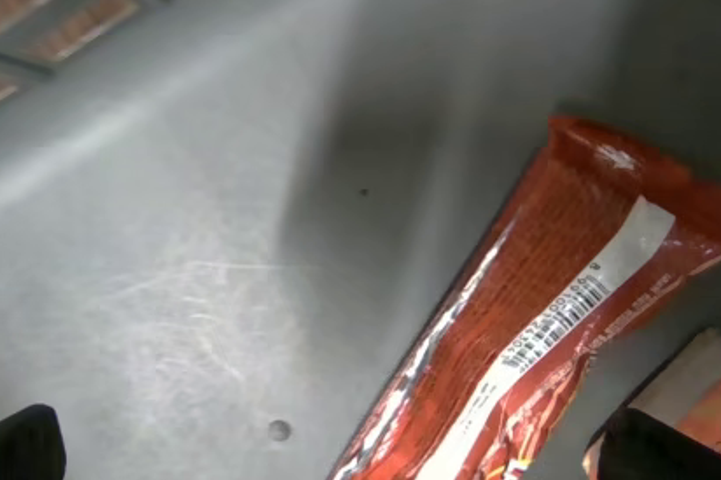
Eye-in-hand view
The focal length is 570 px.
Input: After a 30 millimeters push forward along its pointing axis, is the end effector still shy of the packet near (x=613, y=226)? (yes/no)
Output: Yes
Input: Lateral offset, tool tip to the packet near (x=613, y=226), in millimetres?
Output: Right by 71 millimeters
Input: Please report the up or down distance, in the wrist camera image, between the gripper's pointing line and the packet near (x=613, y=226). (Unit: millimetres)
Output: Up by 14 millimeters
